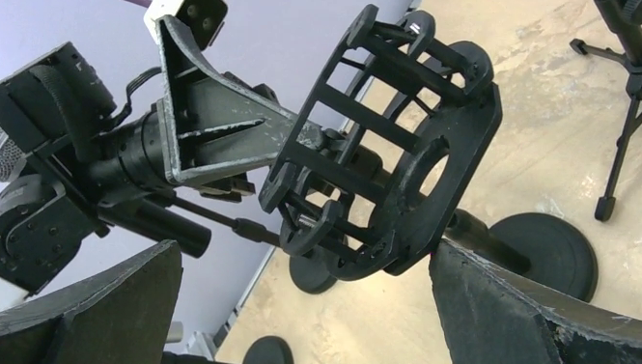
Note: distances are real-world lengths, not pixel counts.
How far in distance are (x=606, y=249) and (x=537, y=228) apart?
5.7 cm

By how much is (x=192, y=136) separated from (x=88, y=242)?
487 millimetres

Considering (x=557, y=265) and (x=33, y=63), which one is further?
(x=557, y=265)

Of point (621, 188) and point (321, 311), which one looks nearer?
point (621, 188)

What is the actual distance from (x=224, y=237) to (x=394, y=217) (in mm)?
578

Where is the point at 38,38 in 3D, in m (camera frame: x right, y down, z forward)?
(-0.350, -0.178, 0.507)

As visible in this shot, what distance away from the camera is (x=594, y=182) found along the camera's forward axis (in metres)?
0.388

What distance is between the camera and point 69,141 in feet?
0.945

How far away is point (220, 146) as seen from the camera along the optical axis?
23.6 cm

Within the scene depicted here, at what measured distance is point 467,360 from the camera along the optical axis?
0.383ft

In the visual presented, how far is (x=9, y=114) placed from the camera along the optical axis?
0.874ft

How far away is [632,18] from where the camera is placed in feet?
0.884

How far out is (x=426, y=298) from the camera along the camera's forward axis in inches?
18.26

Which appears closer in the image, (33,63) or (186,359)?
(33,63)

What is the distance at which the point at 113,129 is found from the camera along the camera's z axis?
0.306 metres

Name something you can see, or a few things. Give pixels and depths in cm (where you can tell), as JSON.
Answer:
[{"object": "black shock mount", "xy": [392, 144]}, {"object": "tripod stand", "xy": [639, 5], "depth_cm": 26.5}]

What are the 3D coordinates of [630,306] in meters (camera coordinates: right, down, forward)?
(0.243, 0.098, 0.331)

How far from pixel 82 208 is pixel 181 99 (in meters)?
0.121
